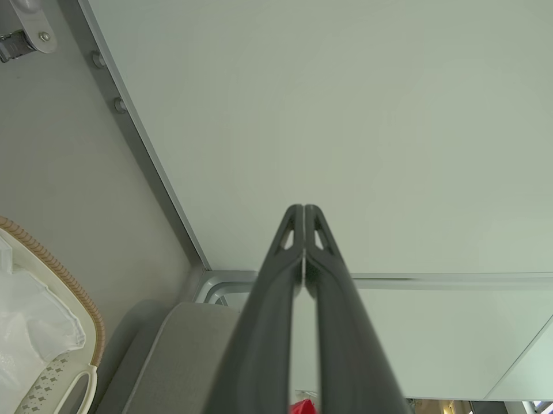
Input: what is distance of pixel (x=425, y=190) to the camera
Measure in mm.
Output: 605 mm
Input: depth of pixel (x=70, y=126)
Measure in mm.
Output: 537 mm
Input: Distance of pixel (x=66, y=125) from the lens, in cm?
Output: 53.1 cm
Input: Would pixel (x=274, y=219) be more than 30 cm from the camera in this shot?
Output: yes
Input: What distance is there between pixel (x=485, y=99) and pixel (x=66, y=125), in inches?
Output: 30.3 in
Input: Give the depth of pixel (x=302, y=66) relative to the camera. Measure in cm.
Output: 49.1 cm
